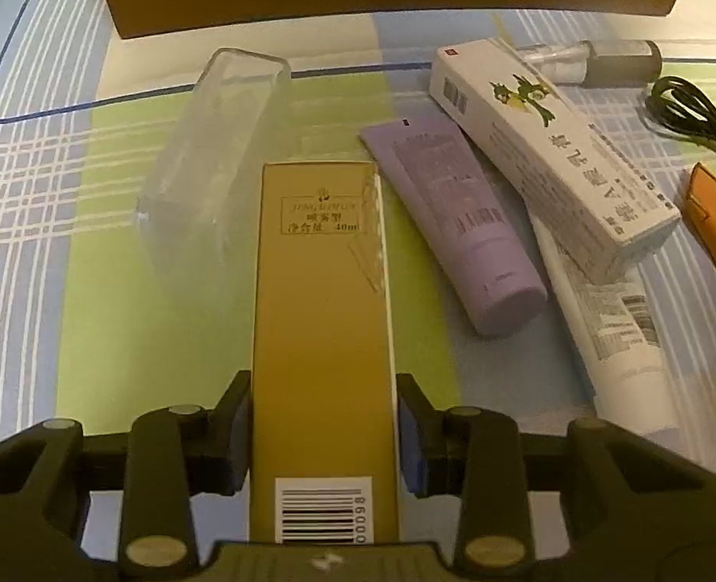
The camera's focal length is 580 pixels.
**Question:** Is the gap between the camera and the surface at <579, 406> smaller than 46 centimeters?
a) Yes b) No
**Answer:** a

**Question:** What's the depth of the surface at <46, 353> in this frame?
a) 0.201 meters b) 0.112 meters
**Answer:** a

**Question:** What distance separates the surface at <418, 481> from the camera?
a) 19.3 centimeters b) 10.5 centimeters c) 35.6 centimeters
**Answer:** b

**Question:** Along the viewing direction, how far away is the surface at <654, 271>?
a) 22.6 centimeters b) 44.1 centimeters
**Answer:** a

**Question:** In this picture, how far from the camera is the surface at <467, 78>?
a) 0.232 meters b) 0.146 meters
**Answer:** a

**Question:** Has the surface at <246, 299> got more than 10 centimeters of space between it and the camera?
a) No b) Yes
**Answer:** b

